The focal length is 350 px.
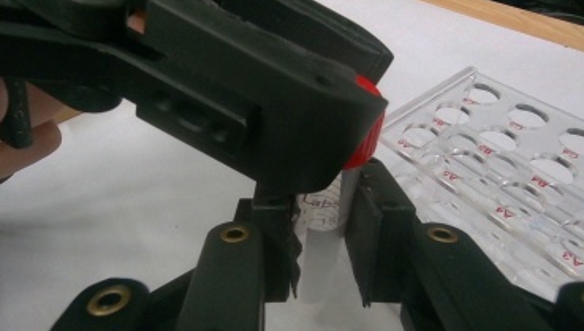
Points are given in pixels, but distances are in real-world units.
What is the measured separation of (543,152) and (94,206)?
0.876 ft

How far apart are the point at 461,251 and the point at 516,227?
0.06 meters

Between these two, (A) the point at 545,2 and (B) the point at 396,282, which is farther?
(A) the point at 545,2

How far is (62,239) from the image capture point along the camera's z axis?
8.75 inches

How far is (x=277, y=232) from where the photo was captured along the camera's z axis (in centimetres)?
9.2

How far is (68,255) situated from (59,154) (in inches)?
4.17

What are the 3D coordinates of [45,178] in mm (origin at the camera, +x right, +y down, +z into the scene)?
(-192, 10, 261)

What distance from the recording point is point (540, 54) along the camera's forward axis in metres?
0.32

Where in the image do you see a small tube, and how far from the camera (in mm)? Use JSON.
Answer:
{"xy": [322, 235], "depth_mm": 105}

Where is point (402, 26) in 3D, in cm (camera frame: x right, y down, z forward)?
(12.2, -15.4, 38.0)

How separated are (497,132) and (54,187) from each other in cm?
29.3

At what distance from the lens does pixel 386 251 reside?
0.298ft

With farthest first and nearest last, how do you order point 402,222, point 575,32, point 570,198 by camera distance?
point 575,32
point 570,198
point 402,222

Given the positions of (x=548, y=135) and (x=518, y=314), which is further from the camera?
(x=548, y=135)

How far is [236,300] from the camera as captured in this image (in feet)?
0.21

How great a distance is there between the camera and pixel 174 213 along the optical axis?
0.23m

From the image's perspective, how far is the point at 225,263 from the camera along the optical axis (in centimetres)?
7.6

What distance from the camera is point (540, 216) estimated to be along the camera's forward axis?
0.13 metres
